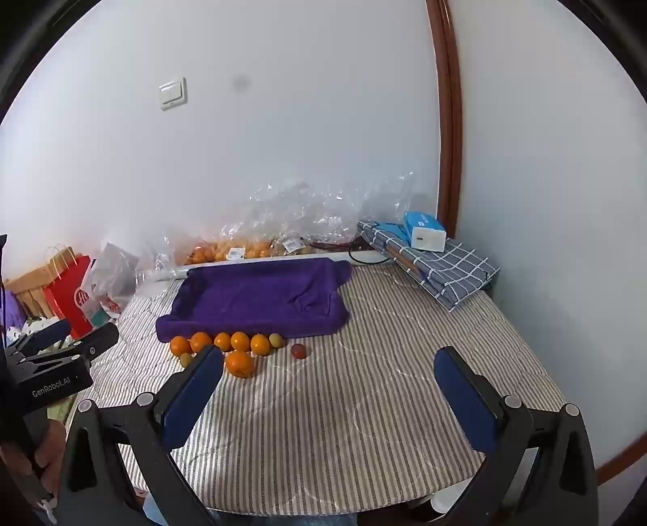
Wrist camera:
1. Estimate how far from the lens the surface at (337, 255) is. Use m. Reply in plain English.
In this image, the depth of the surface at (337, 255) is roughly 0.599 m.
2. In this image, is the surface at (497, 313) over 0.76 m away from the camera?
Nope
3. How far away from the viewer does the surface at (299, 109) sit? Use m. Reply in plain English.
Looking through the camera, the surface at (299, 109) is about 0.566 m away.
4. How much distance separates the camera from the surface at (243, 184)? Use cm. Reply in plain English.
From the lens, the surface at (243, 184) is about 65.4 cm away.
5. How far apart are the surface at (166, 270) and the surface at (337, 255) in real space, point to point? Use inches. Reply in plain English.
In the real scene, the surface at (166, 270) and the surface at (337, 255) are separated by 17.0 in, point to point.
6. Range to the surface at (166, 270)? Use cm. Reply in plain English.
The surface at (166, 270) lies at roughly 53.1 cm from the camera.
